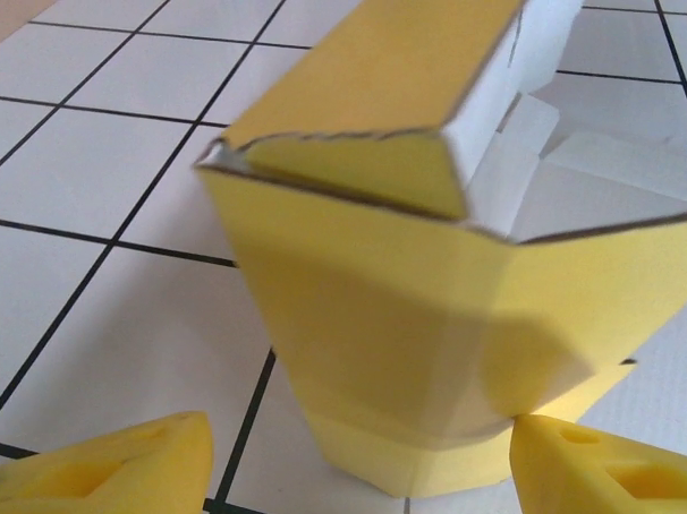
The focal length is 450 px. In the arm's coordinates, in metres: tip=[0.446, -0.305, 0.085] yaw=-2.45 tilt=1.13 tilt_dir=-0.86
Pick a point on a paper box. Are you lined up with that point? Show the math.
Paper box: pixel (358, 221)
Spot straight below the gripper: (369, 508)
Gap right in the image: about 0.002 m
Gap up in the image: about 0.006 m
Image right, in the arm's axes = (cos(yaw), sin(yaw)) = (cos(-2.45), sin(-2.45)) = (-0.770, -0.638)
Image up, in the arm's axes = (-sin(yaw), cos(yaw)) = (0.638, -0.770)
Move = gap right * image right + gap up * image up = 0.002 * (-0.770, -0.638) + 0.006 * (0.638, -0.770) = (0.002, -0.006) m
Goal = tip + move = (0.446, -0.305) + (0.002, -0.006) = (0.448, -0.311) m
Distance to move = sqrt(0.002^2 + (-0.006)^2) = 0.006 m
Lined up (within 0.02 m)? 0.006 < 0.02, so yes
